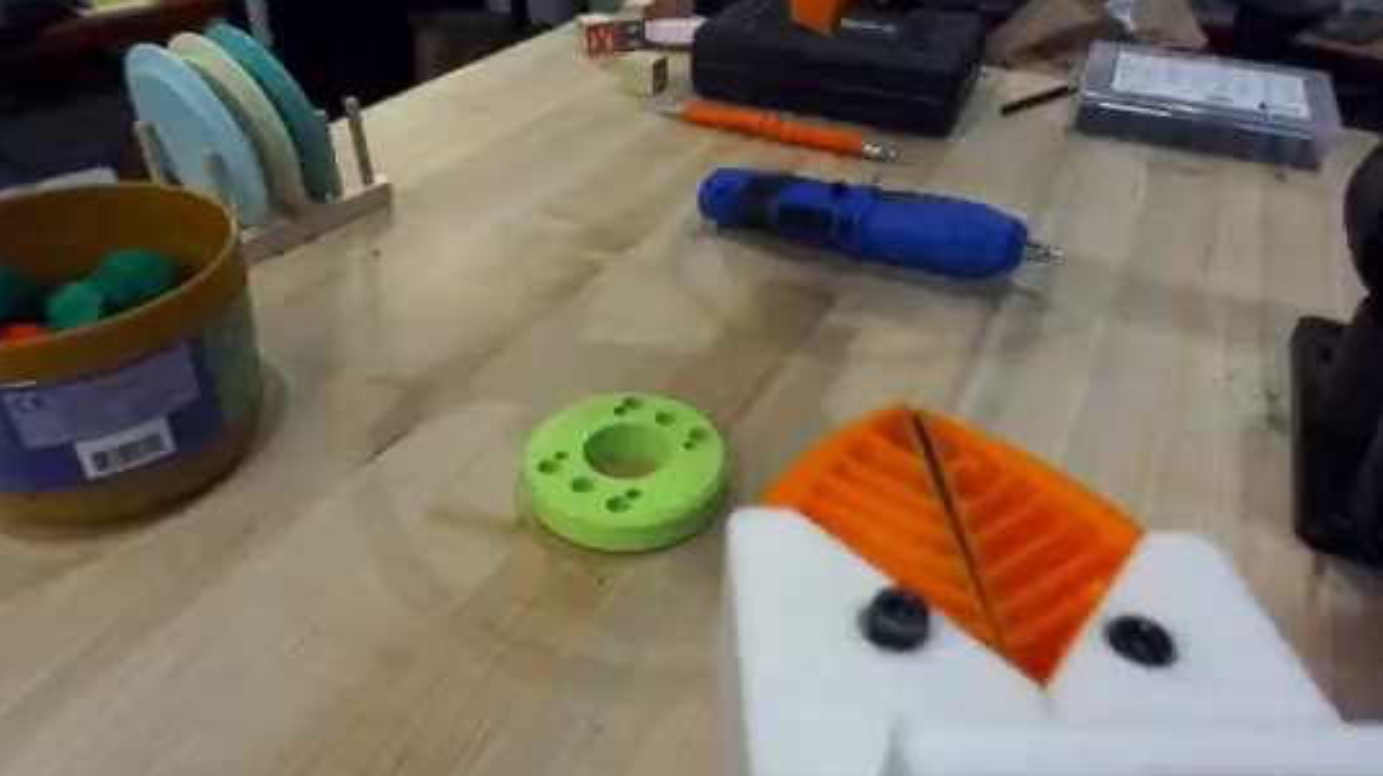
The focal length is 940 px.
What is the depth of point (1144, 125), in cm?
77.0
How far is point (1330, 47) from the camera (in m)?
1.199
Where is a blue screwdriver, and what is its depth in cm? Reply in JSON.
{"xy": [865, 220], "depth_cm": 58.0}
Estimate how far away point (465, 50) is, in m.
2.580
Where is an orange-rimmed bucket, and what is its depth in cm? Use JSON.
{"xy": [68, 354], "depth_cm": 33.9}
